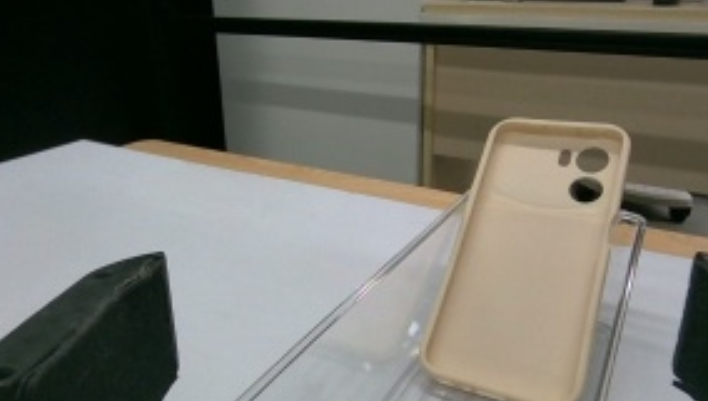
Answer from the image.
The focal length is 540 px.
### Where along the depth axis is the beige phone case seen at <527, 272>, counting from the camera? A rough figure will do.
approximately 28 centimeters

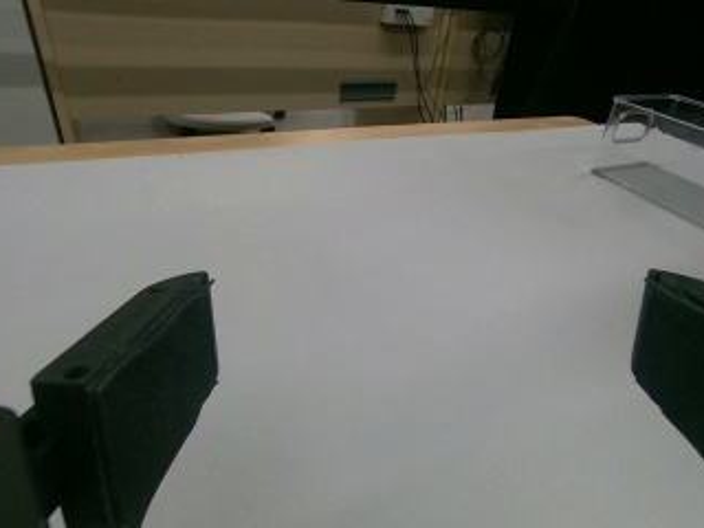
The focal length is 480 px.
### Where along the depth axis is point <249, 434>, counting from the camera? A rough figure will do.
approximately 19 centimeters

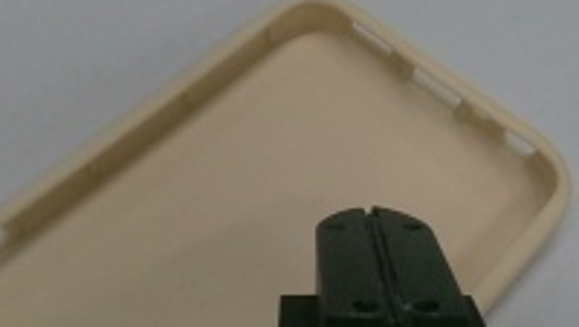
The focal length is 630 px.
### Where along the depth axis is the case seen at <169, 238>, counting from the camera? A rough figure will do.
approximately 13 centimeters

